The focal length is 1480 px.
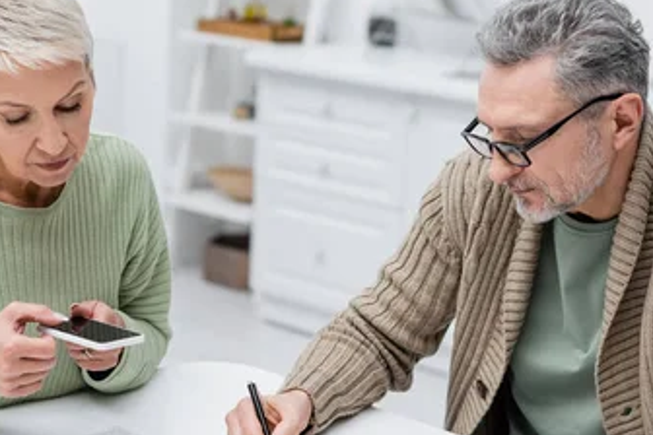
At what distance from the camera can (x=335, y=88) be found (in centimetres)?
445

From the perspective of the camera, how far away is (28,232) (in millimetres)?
1946

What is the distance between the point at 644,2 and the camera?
14.3ft

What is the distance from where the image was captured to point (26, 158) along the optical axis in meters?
1.86

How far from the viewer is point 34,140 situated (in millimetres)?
1844

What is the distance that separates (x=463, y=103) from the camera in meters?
4.10

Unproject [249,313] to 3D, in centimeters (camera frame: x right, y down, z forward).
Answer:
(-25, 32, 490)

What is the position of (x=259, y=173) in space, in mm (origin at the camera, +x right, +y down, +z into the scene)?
(-215, -140, 4738)

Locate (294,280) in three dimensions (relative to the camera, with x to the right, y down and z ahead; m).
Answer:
(-0.10, 0.20, 4.68)

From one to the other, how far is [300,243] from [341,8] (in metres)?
0.98

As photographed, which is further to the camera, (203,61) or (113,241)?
(203,61)

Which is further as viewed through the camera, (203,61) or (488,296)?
(203,61)

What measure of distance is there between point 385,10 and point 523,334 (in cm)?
294

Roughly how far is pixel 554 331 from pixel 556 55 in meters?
0.41

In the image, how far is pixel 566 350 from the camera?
1.99 metres

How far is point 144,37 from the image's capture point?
5.32 metres

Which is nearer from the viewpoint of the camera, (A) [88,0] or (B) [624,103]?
(B) [624,103]

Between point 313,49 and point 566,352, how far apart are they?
2926 millimetres

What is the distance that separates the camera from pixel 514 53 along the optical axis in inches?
71.4

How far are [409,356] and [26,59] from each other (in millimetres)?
670

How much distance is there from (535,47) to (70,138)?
59cm
